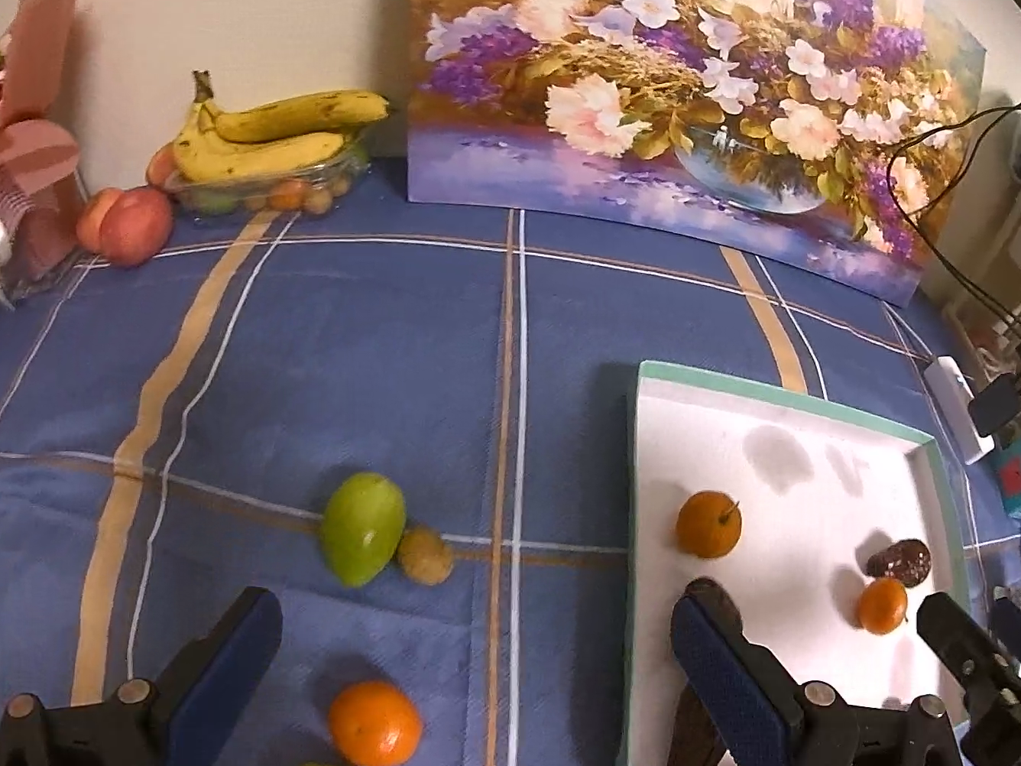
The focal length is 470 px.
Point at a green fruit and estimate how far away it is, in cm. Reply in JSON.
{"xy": [364, 514], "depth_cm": 19.7}
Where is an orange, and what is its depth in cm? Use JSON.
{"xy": [373, 717], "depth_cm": 15.8}
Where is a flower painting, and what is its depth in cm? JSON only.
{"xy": [721, 92], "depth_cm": 25.5}
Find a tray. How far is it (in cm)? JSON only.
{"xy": [828, 482], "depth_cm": 24.6}
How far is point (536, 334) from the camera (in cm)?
28.7
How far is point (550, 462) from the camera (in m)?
0.25
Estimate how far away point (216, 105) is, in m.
0.32
